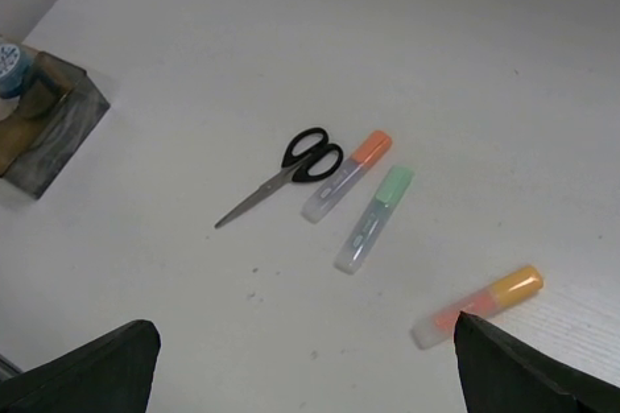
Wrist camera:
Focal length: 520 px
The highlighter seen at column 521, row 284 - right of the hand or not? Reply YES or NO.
YES

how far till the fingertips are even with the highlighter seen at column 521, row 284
19.0 cm more.

